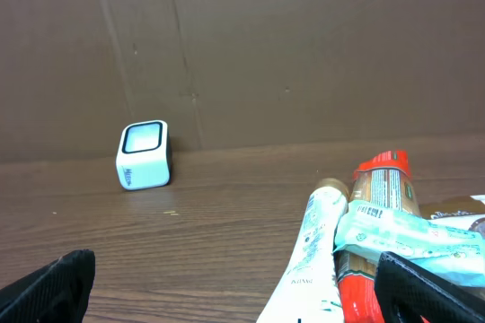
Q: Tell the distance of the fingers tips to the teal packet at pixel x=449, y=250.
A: The teal packet at pixel x=449, y=250 is 23.4 cm away.
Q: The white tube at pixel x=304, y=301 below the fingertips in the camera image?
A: Yes.
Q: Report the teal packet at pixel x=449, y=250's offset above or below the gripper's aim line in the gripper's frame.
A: Go 9.7 cm down.
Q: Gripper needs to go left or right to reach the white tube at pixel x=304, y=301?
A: That's right.
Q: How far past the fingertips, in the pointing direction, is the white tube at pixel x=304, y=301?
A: Estimated 10.0 cm.
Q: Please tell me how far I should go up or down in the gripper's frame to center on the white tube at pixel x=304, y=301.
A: The gripper should go 13.7 cm down.
